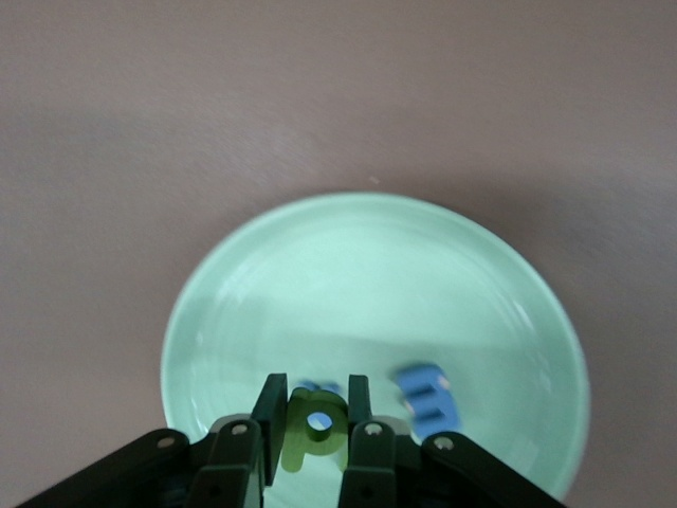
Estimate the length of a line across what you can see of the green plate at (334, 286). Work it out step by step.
True size ≈ 18.6 cm
Opposite edges: (178, 300), (584, 363)
Apparent size = √((584 − 178)² + (363 − 300)²) = 411 px
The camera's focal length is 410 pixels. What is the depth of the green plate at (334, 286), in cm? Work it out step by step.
Depth = focal length × true size / apparent size = 410 × 18.6 / 411 = 18.6 cm
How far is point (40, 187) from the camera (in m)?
0.223
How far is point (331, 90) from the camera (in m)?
0.195
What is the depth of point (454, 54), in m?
0.186
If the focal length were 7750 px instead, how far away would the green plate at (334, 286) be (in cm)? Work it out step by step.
Depth = focal length × true size / apparent size = 7750 × 18.6 / 411 = 350.7 cm
